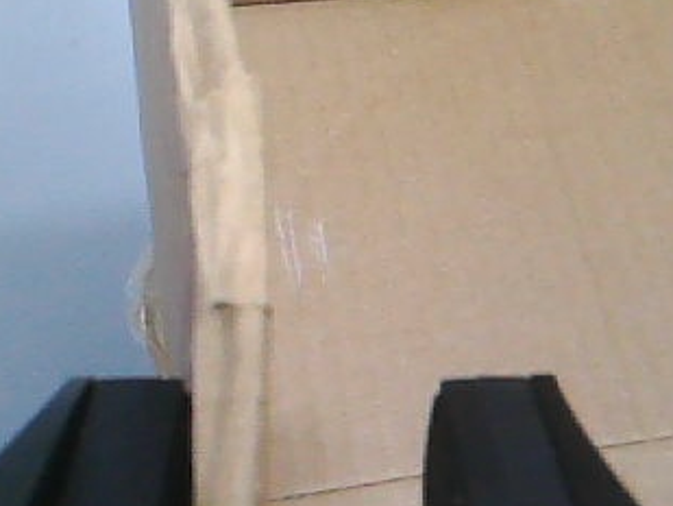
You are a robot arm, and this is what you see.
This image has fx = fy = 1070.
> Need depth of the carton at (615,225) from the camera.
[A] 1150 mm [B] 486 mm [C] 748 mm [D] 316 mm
D
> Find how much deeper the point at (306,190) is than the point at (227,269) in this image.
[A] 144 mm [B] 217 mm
B
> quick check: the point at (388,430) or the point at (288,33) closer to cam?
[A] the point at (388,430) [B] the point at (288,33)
A
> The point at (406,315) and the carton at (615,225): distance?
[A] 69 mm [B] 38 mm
A
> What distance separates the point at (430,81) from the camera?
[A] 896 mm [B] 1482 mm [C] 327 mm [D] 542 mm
C
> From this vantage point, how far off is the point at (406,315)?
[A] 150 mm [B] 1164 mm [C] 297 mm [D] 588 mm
C
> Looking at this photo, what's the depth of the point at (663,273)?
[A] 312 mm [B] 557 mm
A
